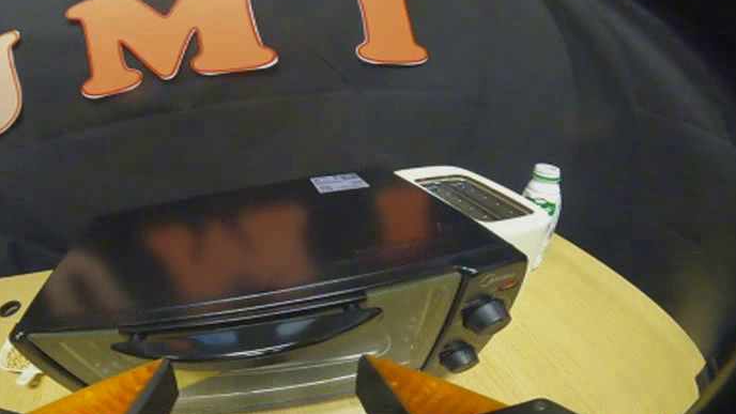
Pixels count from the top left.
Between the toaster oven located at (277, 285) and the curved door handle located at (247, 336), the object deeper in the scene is the toaster oven.
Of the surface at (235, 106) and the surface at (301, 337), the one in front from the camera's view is the surface at (301, 337).
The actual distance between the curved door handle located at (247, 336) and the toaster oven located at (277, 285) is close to 0.046 m.
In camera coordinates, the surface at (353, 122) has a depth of 0.805 m.
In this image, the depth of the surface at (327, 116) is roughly 0.776 m.
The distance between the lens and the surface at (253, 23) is 0.618 m.
